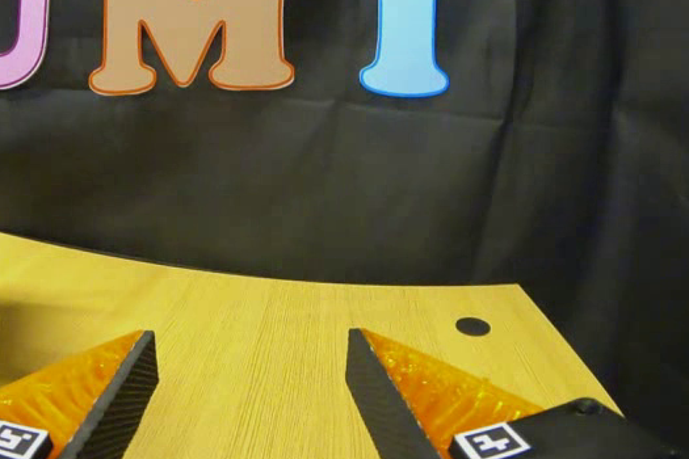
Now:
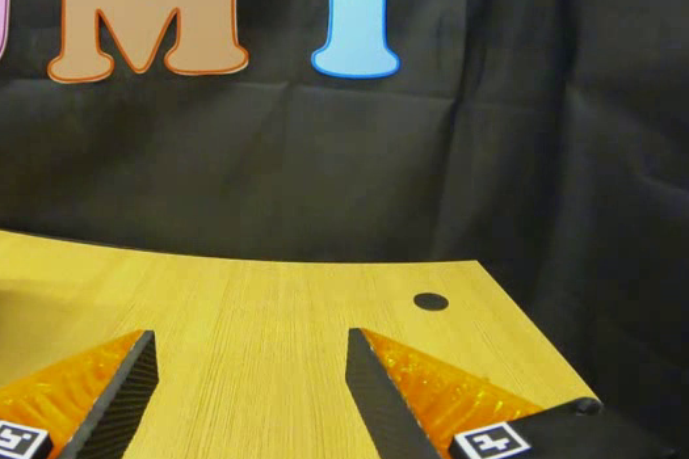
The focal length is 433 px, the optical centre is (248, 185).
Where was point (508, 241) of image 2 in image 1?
[551, 266]
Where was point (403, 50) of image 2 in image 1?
[452, 68]
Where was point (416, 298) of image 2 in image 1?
[458, 322]
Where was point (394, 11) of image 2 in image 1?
[444, 27]
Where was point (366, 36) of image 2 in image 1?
[415, 52]
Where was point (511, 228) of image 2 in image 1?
[554, 252]
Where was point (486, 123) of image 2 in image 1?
[533, 144]
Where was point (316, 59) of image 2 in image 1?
[364, 76]
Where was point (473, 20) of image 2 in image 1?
[522, 37]
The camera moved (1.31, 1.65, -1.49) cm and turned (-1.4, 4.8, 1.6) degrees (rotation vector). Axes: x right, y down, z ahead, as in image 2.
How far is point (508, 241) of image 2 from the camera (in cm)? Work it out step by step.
Same point in image 1: (551, 266)
Lens distortion: too large to triangulate
Estimated depth ~ 76.3 cm
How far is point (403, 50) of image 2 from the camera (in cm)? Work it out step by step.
Same point in image 1: (452, 68)
Lens distortion: too large to triangulate
Estimated depth ~ 66.3 cm
